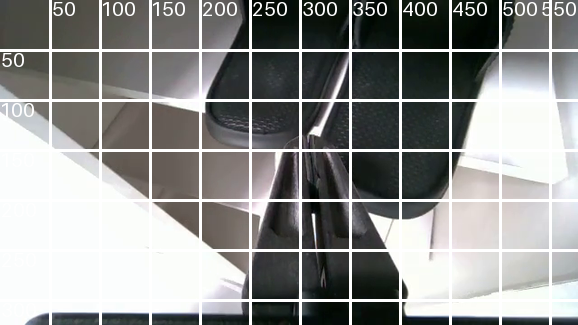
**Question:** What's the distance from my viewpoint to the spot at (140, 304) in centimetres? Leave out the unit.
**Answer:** 76.1

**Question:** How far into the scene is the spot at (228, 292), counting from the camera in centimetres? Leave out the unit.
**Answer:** 74.4

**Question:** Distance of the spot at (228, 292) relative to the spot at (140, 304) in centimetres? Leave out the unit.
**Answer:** 23.4

